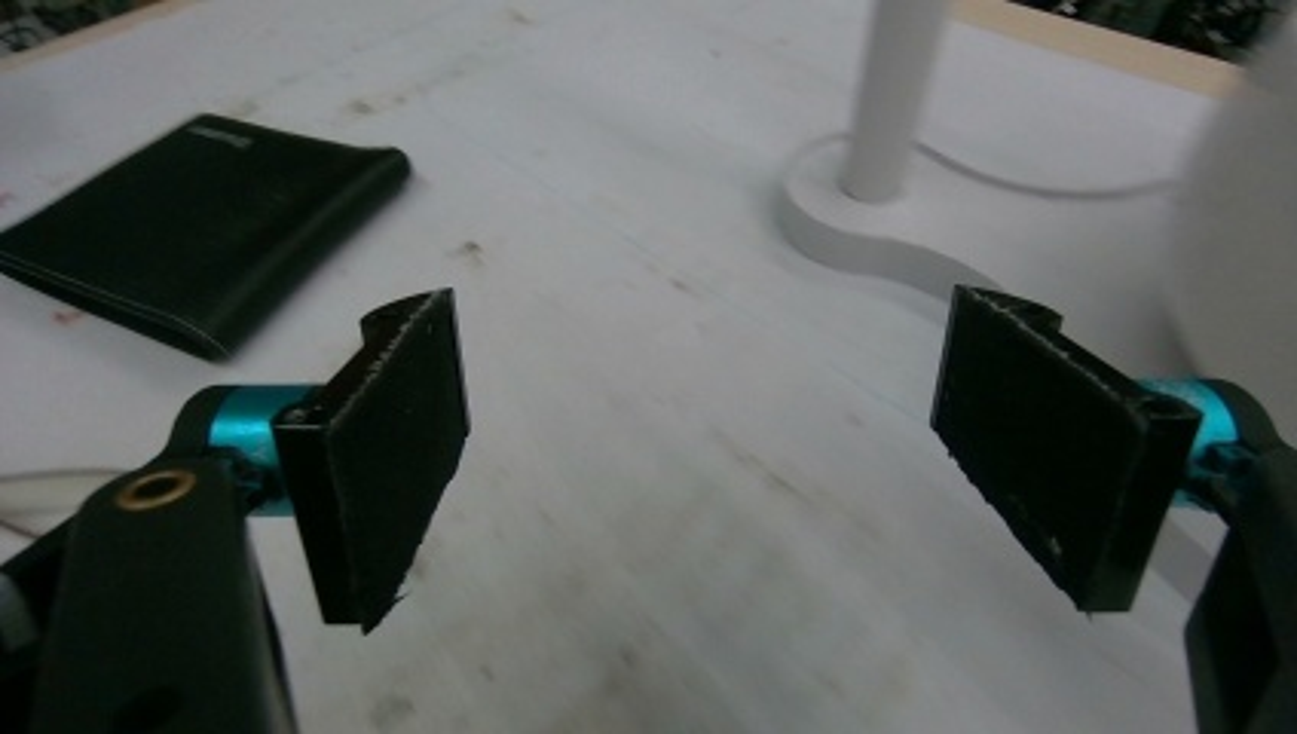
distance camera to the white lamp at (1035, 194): 20.6 centimeters.
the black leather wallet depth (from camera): 22.1 centimeters.
